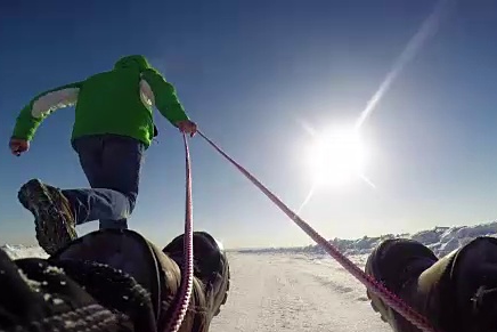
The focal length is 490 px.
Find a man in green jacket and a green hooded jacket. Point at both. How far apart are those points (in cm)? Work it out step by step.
Man in green jacket: pixel (98, 147), depth ≈ 315.9 cm
Green hooded jacket: pixel (108, 102), depth ≈ 316.4 cm
Difference across the image ≈ 30.1 cm
Depth difference = 316.4 − 315.9 = 0.5 cm
Total distance = √(difference across the image² + depth difference²) = √(30.1² + 0.5²) = 30.1 cm
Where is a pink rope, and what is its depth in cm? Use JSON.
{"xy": [356, 270], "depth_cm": 147.2}
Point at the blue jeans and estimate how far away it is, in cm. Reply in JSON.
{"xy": [107, 179], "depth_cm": 310.5}
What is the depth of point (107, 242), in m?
1.344
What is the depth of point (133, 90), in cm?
329.9
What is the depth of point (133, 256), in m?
1.327
